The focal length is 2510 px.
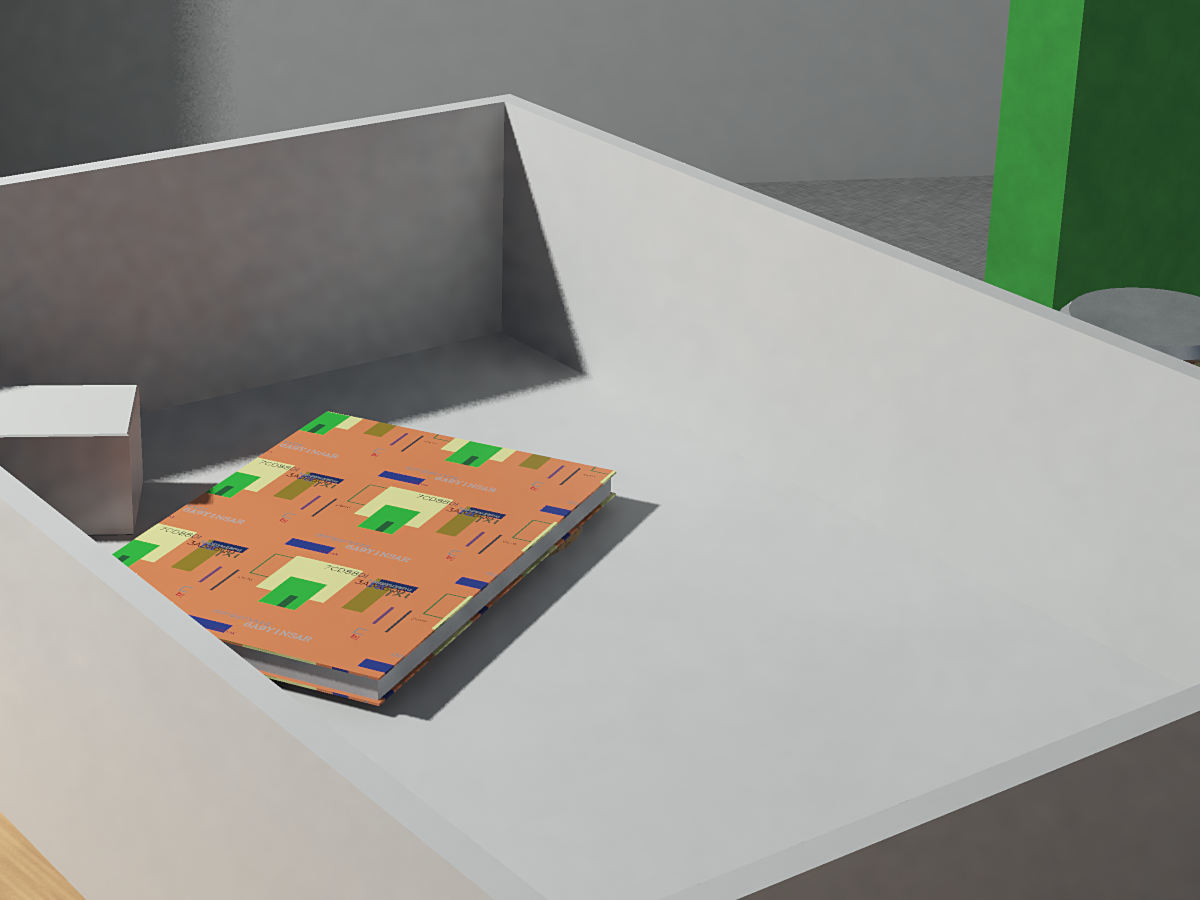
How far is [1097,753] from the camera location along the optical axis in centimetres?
63.8

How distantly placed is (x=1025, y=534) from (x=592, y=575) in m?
0.170

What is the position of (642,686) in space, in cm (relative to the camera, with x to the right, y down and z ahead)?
(1.5, 8.6, 90.8)

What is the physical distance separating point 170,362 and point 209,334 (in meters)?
0.022

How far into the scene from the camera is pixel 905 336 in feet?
3.284

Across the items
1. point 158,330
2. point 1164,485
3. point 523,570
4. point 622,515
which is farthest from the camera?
point 158,330

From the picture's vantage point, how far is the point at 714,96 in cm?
436.6

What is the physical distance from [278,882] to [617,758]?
0.719 ft

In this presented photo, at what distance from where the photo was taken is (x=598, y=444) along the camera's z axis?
43.81 inches

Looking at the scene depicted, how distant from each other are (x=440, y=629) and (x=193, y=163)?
29.2 centimetres

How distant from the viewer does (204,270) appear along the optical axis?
112.5 centimetres

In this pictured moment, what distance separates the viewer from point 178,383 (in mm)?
1137

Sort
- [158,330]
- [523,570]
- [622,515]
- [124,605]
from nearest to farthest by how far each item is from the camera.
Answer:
[124,605]
[523,570]
[622,515]
[158,330]

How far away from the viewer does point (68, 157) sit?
4.195m

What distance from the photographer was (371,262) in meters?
1.179

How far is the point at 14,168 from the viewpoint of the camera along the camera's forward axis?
4185mm

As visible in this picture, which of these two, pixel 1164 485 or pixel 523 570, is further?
pixel 523 570

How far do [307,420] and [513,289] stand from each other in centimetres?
14.6

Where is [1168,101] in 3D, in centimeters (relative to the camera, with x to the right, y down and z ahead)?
(60.4, -37.0, 266.2)

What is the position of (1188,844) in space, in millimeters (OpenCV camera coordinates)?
(159, 107, 678)

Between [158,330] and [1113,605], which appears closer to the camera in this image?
[1113,605]

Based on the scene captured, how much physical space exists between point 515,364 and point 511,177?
90 mm

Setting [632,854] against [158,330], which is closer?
[632,854]
